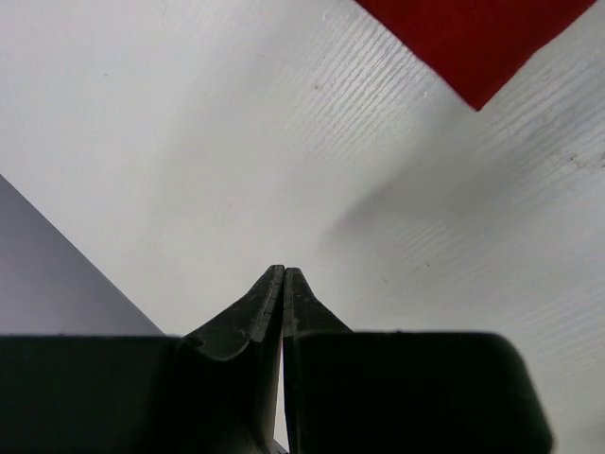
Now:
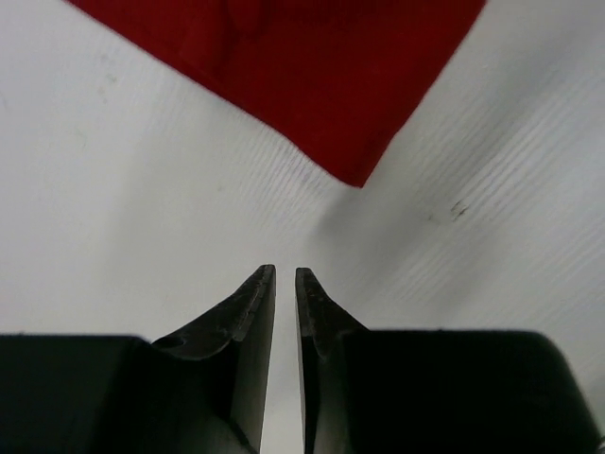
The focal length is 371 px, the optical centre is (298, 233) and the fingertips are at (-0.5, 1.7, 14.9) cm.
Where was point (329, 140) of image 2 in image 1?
[455, 42]
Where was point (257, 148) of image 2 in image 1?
[355, 43]
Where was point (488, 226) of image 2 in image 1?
out of view
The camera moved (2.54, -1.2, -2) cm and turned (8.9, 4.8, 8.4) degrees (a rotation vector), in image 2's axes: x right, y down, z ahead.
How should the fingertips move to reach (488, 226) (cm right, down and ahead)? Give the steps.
Same point in image 1: out of view, so can't triangulate
Depth ≈ 17.2 cm
Right of the camera = (x − centre x) × depth / focal length = (488 − 298) × 17.2 / 371 = 8.8 cm
Down from the camera = (y − centre y) × depth / focal length = (226 − 233) × 17.2 / 371 = -0.3 cm
Offset = (right, down, depth) − fingertips = (8.8, -0.3, 17.2) − (-0.5, 1.7, 14.9) = (9.3, -2.0, 2.3) cm
Between the fingers? no
